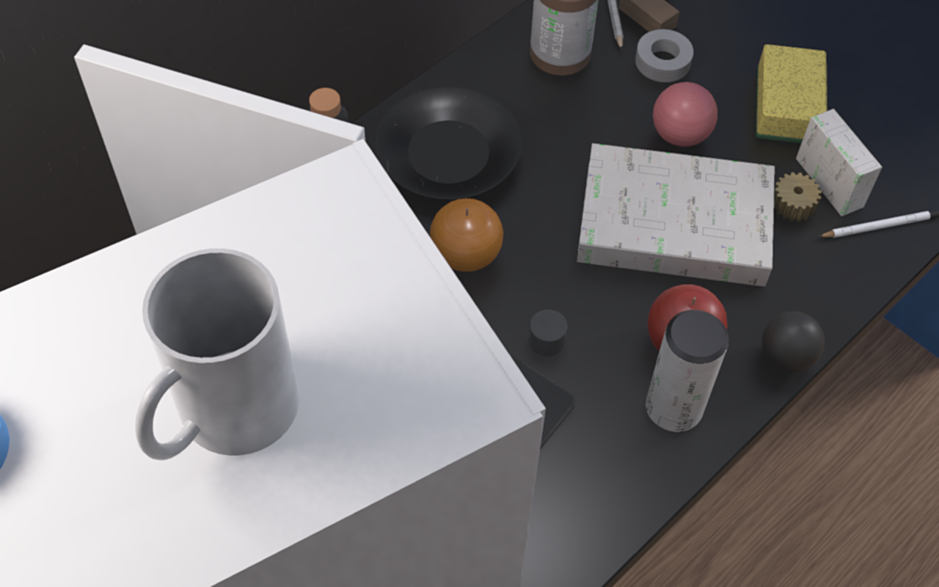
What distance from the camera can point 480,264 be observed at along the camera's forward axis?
1218 mm

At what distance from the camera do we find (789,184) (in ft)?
4.22

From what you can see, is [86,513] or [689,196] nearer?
[86,513]

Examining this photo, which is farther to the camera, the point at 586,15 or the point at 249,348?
the point at 586,15

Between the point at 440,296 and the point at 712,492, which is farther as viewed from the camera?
the point at 712,492

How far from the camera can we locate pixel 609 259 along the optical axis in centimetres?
124.6

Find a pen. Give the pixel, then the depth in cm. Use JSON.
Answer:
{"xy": [882, 224], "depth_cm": 128.0}

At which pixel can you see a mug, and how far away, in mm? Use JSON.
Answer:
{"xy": [214, 323], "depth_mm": 772}

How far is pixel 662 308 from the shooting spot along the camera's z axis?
1161 mm

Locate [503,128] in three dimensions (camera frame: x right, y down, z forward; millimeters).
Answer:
(36, -175, 1332)

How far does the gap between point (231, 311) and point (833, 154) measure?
0.73 m

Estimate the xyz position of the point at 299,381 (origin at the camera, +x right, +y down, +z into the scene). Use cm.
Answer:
(-10.7, 5.5, 79.8)

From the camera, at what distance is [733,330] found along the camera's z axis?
47.92 inches

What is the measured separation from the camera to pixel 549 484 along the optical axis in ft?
3.69

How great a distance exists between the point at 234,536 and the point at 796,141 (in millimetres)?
833

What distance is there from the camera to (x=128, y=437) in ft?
2.54

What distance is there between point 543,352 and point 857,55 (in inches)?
21.16

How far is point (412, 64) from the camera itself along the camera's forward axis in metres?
1.89

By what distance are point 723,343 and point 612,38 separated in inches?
19.70
